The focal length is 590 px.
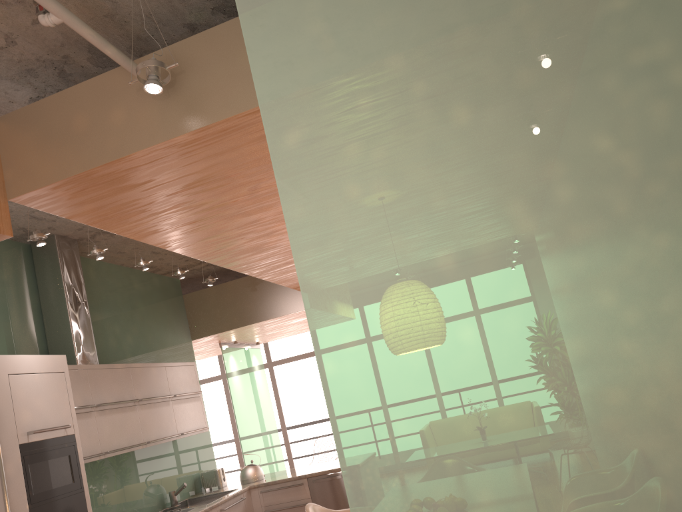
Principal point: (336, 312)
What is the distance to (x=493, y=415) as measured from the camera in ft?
3.35

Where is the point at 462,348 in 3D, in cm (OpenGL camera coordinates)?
(22, -6, -104)

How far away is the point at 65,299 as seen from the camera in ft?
15.6

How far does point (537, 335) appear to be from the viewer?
1011mm

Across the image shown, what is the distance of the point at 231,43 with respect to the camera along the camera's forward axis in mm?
2407

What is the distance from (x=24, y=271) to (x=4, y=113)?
207 cm

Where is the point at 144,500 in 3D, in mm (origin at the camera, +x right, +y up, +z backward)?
(-1804, -1751, -5504)

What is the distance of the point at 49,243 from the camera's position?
4.84 meters

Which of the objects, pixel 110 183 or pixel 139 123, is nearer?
pixel 139 123

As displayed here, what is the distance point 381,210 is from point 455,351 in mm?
294

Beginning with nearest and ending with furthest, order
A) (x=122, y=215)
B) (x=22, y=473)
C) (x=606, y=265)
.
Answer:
(x=606, y=265) < (x=122, y=215) < (x=22, y=473)

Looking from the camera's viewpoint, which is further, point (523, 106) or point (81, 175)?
point (81, 175)

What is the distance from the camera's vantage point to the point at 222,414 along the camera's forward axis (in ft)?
38.6

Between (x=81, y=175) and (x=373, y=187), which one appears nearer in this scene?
(x=373, y=187)

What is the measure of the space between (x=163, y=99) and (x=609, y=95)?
6.46 ft

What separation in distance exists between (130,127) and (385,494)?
81.5 inches

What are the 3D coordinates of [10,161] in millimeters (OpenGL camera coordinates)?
(-1483, 692, -2676)

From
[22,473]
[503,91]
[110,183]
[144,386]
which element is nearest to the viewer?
[503,91]

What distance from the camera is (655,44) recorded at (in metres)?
0.99

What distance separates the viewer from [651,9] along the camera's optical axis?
996mm

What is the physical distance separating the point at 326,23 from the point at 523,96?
41 centimetres

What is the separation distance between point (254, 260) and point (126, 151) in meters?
2.24

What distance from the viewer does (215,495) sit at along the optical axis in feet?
19.8
